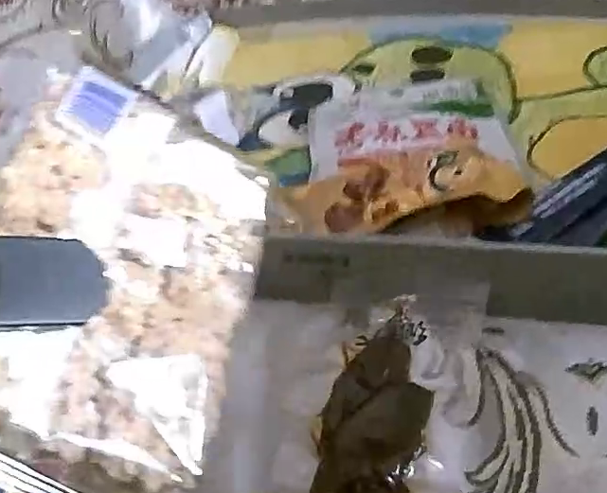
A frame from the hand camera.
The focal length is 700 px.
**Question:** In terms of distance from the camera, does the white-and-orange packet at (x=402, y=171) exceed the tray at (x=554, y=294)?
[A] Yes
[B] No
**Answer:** [A] Yes

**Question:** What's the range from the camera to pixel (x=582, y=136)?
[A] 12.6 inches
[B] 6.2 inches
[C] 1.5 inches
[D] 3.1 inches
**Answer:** [A] 12.6 inches

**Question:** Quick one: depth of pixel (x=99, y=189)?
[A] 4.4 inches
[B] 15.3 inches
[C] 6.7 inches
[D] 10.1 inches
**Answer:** [C] 6.7 inches

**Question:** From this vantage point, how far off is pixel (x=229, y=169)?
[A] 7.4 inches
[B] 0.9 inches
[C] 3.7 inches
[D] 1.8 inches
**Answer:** [A] 7.4 inches

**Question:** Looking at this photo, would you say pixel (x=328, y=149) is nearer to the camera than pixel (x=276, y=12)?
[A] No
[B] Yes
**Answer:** [B] Yes

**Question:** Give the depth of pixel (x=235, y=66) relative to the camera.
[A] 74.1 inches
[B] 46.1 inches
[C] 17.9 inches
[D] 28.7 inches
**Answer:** [C] 17.9 inches

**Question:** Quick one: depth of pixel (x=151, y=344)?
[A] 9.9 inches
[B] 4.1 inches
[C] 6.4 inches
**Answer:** [C] 6.4 inches

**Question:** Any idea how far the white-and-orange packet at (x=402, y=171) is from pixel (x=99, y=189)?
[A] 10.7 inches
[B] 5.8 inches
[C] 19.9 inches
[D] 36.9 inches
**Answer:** [B] 5.8 inches

